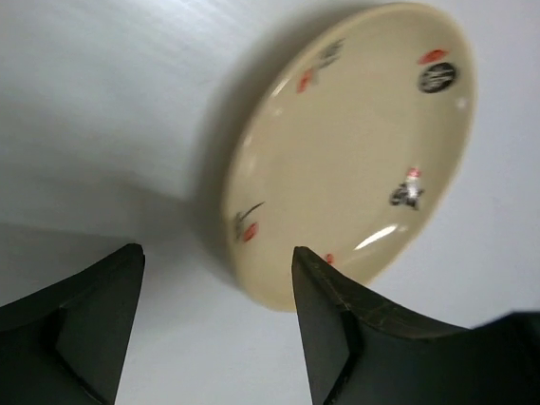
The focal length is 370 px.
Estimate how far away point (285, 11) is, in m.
0.133
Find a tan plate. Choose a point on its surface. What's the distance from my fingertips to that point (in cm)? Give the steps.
Where the fingertips would meet: pixel (215, 254), depth ≈ 14.9 cm
Tan plate: pixel (351, 148), depth ≈ 18.4 cm
Ahead = object depth − fingertip depth = 18.4 − 14.9 = 3.5 cm
Right of the fingertips ≈ 6.6 cm
Down from the fingertips ≈ -4.8 cm
Total distance = √(ahead² + right² + down²) = √(3.5² + 6.6² + (-4.8)²) = 8.9 cm
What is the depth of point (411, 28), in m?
0.148
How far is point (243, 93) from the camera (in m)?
0.141
